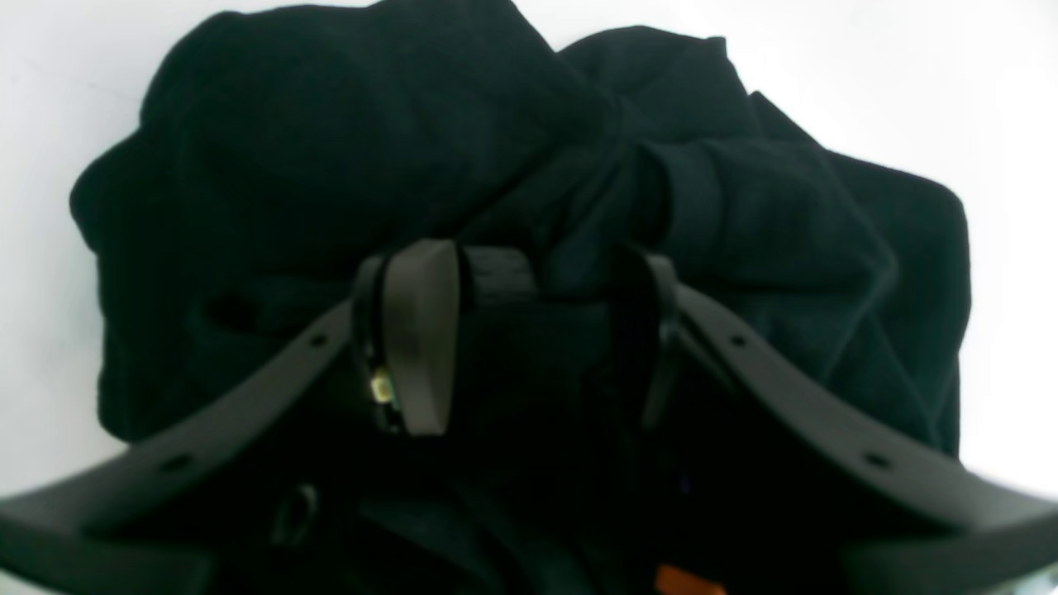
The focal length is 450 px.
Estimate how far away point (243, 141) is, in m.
0.127
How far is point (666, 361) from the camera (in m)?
0.082
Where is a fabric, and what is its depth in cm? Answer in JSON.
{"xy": [354, 130], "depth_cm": 13.6}
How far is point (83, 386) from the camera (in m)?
0.148
